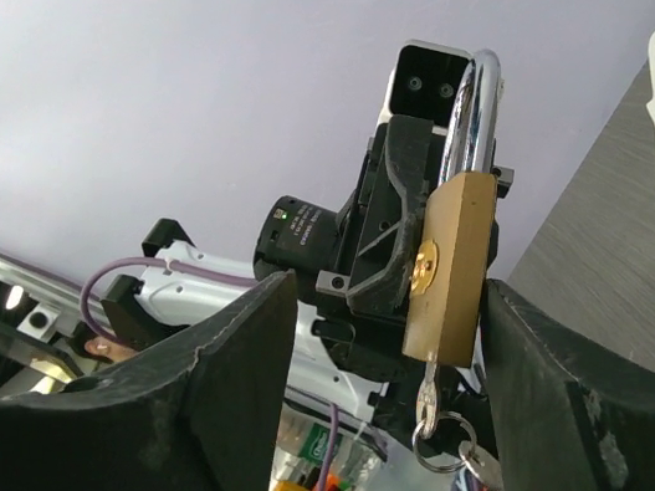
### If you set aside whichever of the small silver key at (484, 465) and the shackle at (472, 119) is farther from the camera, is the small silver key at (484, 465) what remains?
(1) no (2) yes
1

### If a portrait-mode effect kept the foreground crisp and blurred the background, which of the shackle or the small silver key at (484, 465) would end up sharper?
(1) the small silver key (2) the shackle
2

